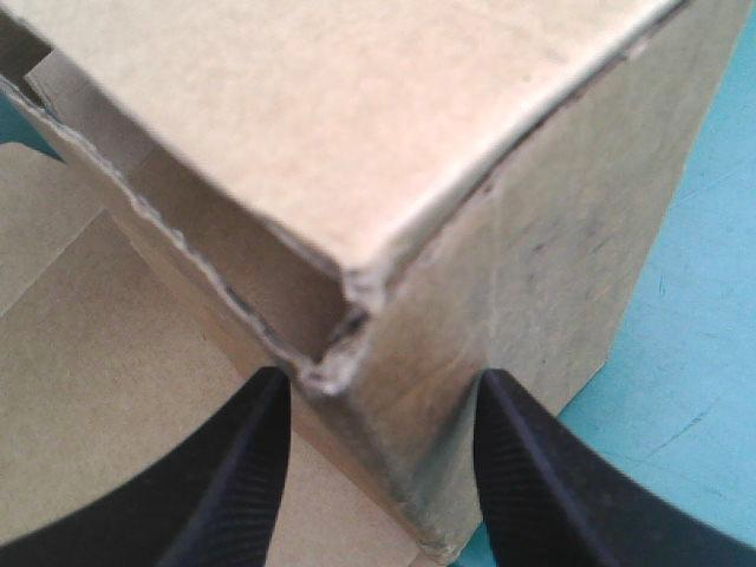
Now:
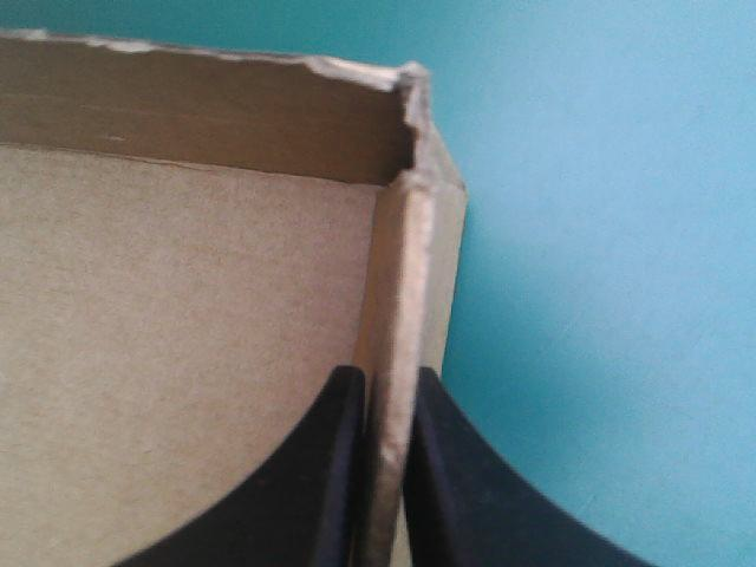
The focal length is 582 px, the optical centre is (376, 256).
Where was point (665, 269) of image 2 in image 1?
out of view
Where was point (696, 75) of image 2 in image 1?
out of view
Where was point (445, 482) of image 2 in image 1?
on the gripper
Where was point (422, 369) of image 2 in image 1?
on the gripper
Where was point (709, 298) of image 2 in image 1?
out of view
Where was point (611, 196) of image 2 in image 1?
out of view
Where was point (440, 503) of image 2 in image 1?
on the gripper
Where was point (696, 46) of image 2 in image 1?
out of view
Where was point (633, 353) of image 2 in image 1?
out of view
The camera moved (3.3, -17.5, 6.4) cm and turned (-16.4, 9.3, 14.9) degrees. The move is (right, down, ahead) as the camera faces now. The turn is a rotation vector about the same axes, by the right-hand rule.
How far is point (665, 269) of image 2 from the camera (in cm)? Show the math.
In image 1: out of view, so can't triangulate
Depth: about 18.0 cm
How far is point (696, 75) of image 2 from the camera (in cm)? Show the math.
In image 1: out of view, so can't triangulate
Depth: about 18.4 cm
